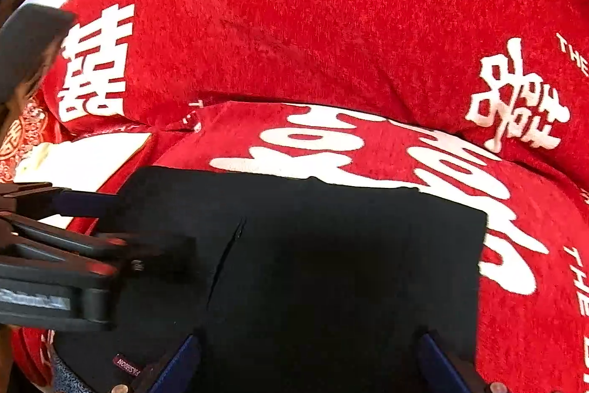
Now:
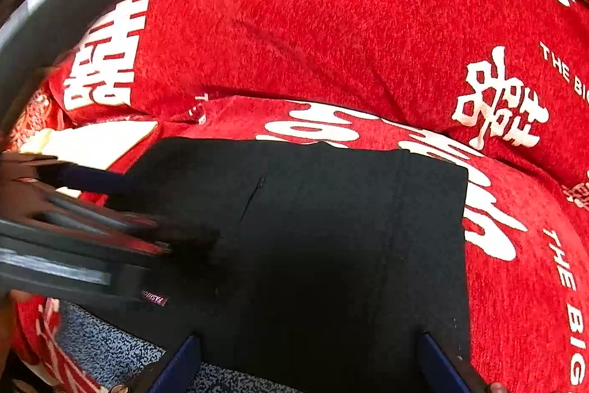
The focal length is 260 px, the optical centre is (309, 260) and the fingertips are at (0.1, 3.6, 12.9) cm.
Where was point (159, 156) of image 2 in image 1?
[147, 181]
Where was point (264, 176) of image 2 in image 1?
[246, 218]
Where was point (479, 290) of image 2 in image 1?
[492, 336]
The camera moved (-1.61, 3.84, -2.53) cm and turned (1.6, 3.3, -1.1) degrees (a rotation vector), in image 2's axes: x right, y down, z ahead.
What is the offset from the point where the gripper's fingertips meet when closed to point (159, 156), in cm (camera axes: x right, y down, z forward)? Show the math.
Match in image 1: (147, 181)
Lens distortion: too large to triangulate
Depth ≈ 18.5 cm
Right of the camera ≈ -13.0 cm
Down from the camera ≈ -9.0 cm
Offset = (right, down, depth) - fingertips = (-13.0, -9.0, 18.5) - (0.1, 3.6, 12.9) = (-13.1, -12.6, 5.6) cm
Is that point where the fingertips would close? no
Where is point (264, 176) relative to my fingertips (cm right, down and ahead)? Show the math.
Match in image 1: (246, 218)
Lens distortion: too large to triangulate
Depth ≈ 16.1 cm
Right of the camera ≈ -2.9 cm
Down from the camera ≈ -5.5 cm
Offset = (right, down, depth) - fingertips = (-2.9, -5.5, 16.1) - (0.1, 3.6, 12.9) = (-3.0, -9.1, 3.2) cm
Is that point where the fingertips would close? no
